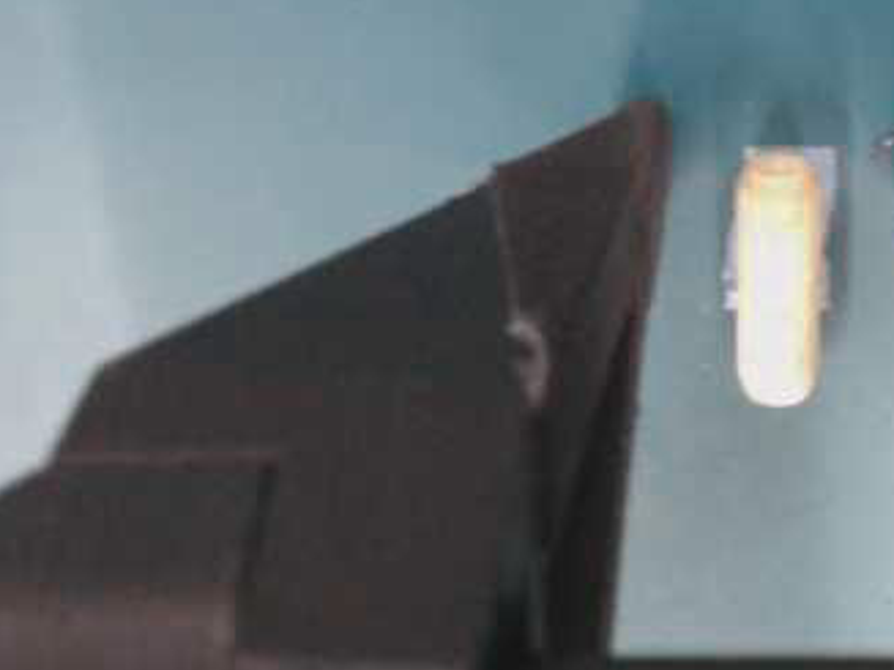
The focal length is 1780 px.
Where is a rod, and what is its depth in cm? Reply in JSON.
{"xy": [780, 277], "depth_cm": 15.8}
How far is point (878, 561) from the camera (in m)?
0.18
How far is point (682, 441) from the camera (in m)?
0.17
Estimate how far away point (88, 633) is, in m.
0.07
